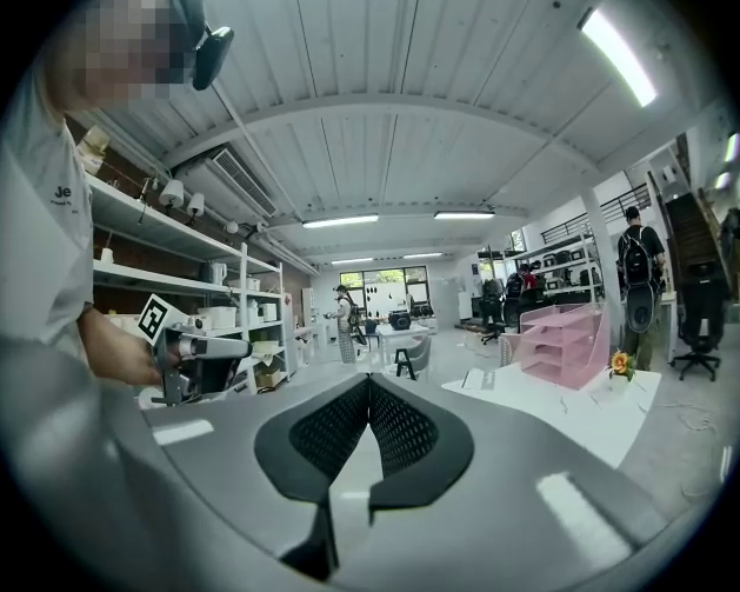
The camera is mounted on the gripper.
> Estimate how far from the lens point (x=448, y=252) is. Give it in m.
5.152 m
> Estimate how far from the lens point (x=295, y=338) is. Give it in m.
3.608 m
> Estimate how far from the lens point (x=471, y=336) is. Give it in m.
4.378 m
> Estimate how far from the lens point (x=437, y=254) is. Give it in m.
5.091 m
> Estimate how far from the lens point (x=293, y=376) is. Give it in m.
2.940 m
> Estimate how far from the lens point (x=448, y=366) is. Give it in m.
2.758 m
